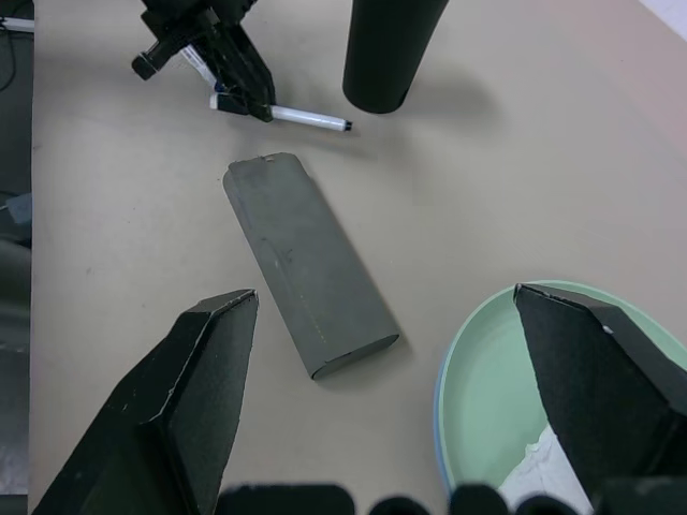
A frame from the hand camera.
**Say how much deeper pixel [542, 72] sits than pixel [341, 417]. Answer in mm.**
~209 mm

**distance camera pixel [204, 157]
Answer in mm.**
~307 mm

**How far away from the viewer does pixel [176, 17] sit (mm)?**
~268 mm

**How far into the scene is pixel [297, 244], counting from the camera (mm)?**
~263 mm

**What distance separates pixel [166, 355] from the camera (mm)?**
~69 mm

**Along the viewing direction, how far away is pixel [680, 250] (mm)?**
~350 mm

